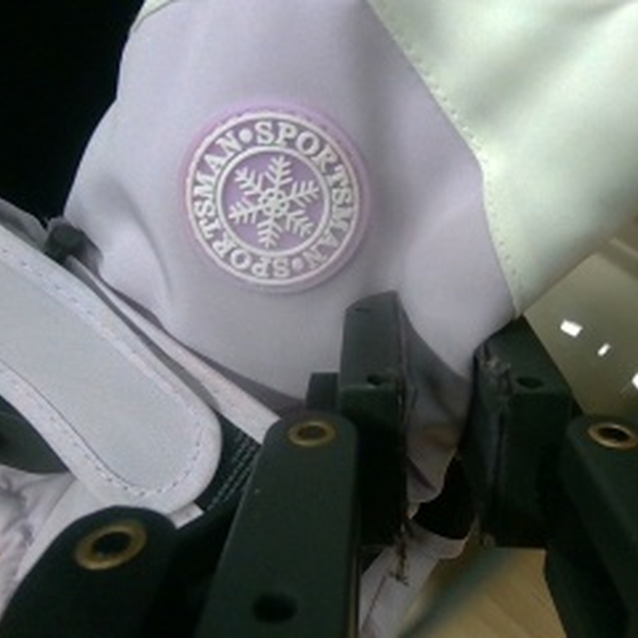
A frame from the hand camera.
<question>Report the depth value at the round snowflake badge. Reply in plain English.</question>
<answer>Roughly 9.0 centimetres.</answer>
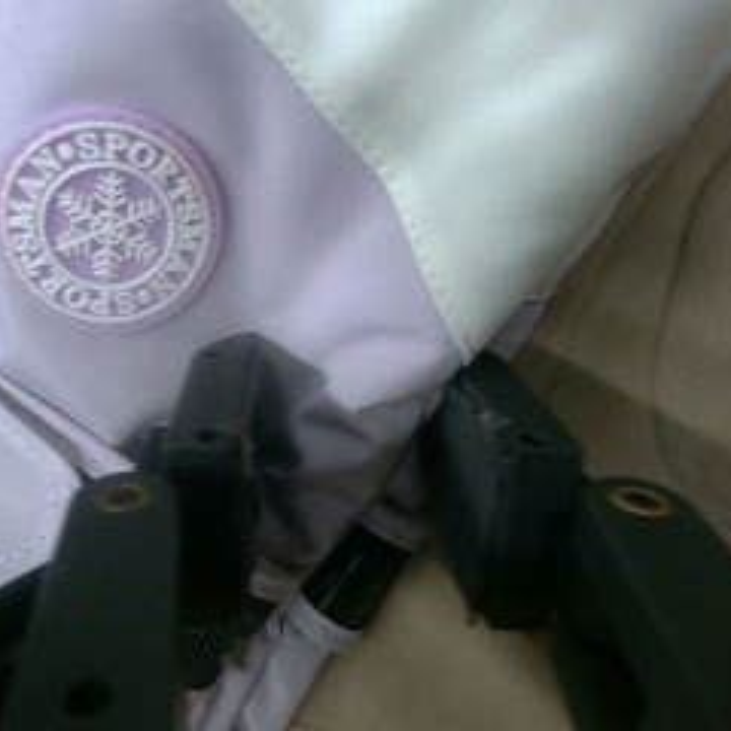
<question>Report the depth value at the round snowflake badge. Reply in plain English.</question>
<answer>Roughly 8.8 centimetres.</answer>
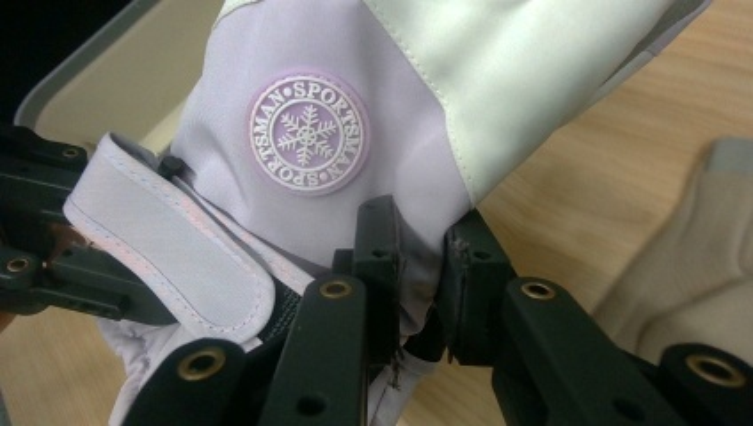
<question>Report the depth value at the glove near 364,100. Reply in plain English.</question>
<answer>Roughly 8.9 centimetres.</answer>
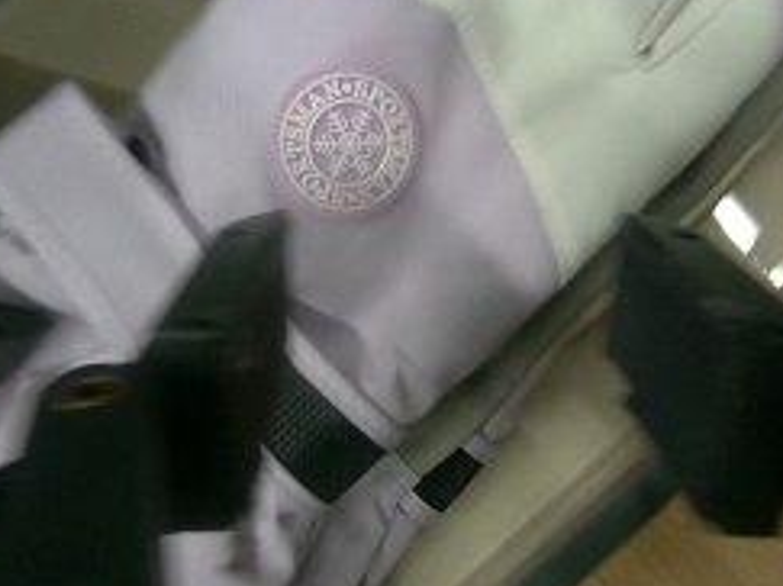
<question>Report the depth value at the round snowflake badge. Reply in plain English.</question>
<answer>Roughly 12.6 centimetres.</answer>
